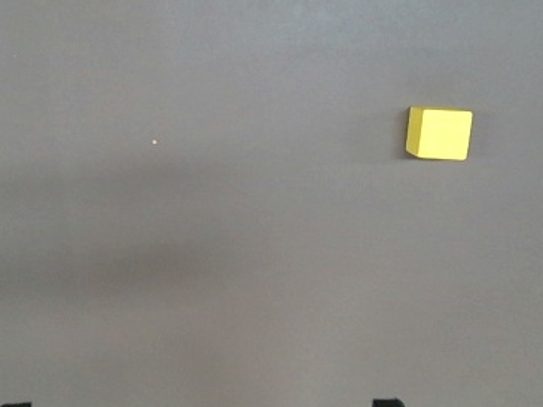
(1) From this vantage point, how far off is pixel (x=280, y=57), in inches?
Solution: around 23.8 in
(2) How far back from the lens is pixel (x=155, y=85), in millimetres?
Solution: around 606 mm
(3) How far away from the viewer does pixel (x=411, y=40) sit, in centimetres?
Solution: around 60.6 cm
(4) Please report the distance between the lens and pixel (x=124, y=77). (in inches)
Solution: around 23.7 in
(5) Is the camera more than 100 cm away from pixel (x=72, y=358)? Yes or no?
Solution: no
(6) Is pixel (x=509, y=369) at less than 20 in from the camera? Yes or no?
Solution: no
